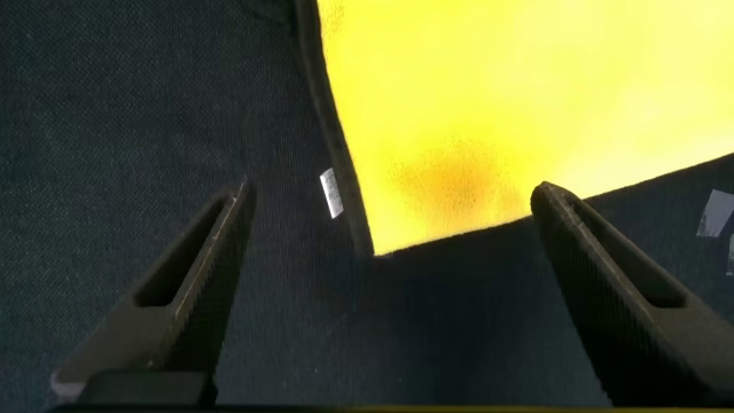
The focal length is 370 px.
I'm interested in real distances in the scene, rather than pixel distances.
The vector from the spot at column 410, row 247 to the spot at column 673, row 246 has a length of 16.7 cm.
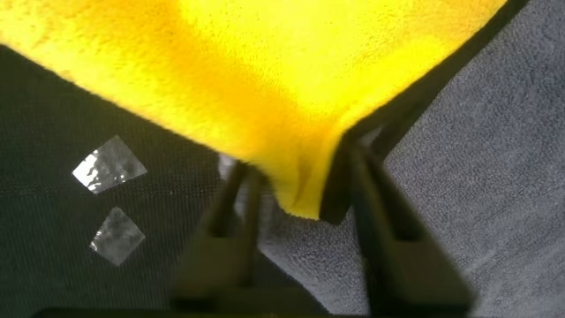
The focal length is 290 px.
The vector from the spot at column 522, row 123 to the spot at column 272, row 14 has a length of 12.7 cm.
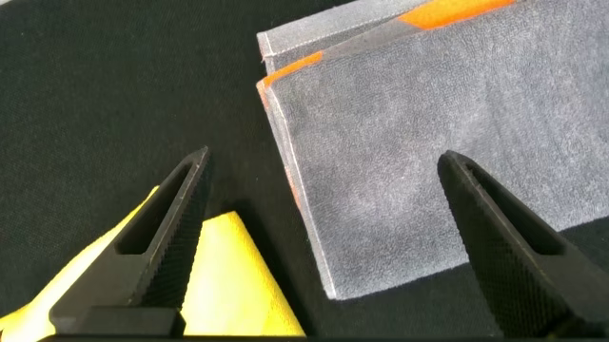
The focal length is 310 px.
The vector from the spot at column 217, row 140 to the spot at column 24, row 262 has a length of 17.4 cm.
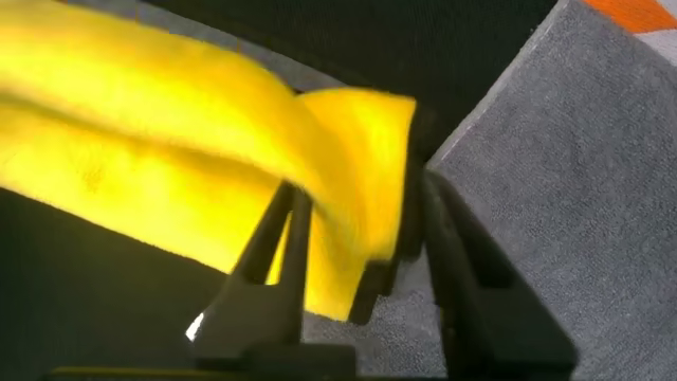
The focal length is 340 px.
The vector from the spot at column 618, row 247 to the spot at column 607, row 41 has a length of 10.4 cm.
